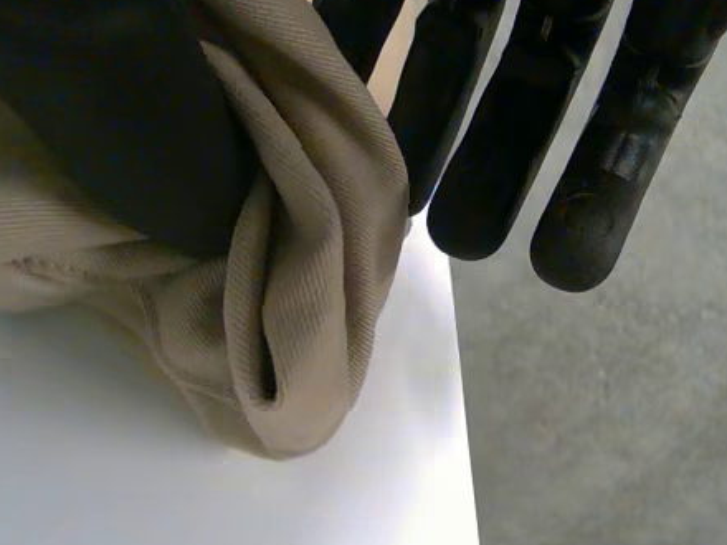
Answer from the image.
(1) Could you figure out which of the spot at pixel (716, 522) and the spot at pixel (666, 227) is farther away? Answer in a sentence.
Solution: The spot at pixel (716, 522), it's more distant.
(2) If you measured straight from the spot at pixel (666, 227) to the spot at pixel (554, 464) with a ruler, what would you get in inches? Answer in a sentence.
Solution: That's roughly 15.4 inches.
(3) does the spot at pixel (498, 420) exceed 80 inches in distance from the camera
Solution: No.
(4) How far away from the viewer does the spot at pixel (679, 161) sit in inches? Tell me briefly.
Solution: Close to 22.6 inches.
